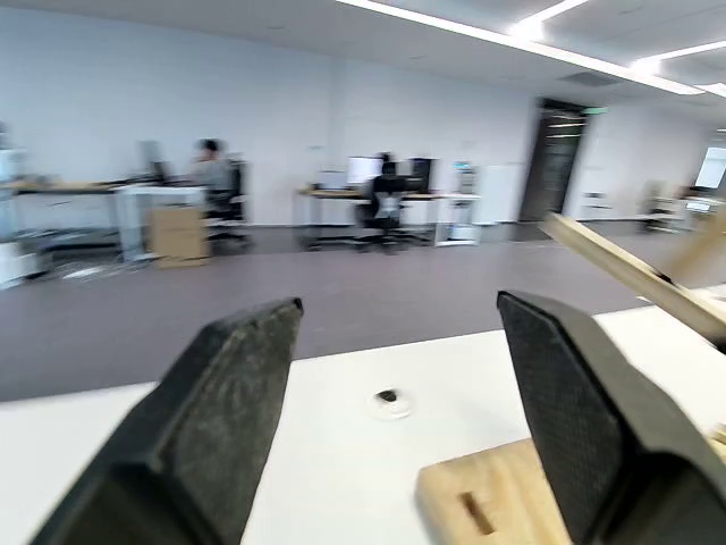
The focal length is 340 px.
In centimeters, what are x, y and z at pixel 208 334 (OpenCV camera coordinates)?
(-3.4, 0.9, 6.7)

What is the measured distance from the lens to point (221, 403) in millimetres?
60

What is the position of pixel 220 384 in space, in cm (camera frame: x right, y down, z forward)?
(-2.9, 1.7, 6.0)

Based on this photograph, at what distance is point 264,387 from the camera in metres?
0.077

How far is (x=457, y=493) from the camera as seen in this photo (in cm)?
27.5

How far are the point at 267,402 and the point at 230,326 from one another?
0.069 feet

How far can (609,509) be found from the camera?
5.4 cm

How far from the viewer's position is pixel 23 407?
37.0 centimetres

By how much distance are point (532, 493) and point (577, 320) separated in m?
0.273

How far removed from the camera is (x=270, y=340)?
0.081 metres

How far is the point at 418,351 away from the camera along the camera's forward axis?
53.9cm

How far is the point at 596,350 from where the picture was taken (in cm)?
6.3

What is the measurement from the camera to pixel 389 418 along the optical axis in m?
0.396

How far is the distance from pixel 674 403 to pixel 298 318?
8.5 cm

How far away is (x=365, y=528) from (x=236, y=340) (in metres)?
0.271

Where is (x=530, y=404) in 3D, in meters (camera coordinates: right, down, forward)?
(0.033, 0.026, 0.077)

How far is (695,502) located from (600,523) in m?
0.017
